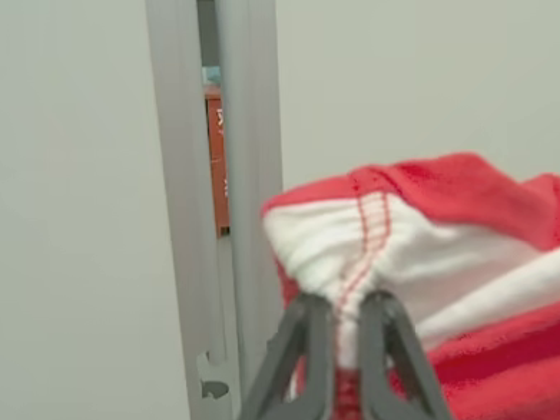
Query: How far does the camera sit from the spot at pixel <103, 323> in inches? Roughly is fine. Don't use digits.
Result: eighteen inches
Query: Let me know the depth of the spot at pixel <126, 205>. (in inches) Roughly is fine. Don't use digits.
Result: eighteen inches
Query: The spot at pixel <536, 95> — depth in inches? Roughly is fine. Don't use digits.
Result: nineteen inches
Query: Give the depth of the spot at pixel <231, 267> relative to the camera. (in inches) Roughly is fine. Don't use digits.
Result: nineteen inches
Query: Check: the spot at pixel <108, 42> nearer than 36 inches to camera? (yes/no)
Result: yes
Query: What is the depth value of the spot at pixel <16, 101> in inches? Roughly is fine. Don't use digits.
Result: seventeen inches
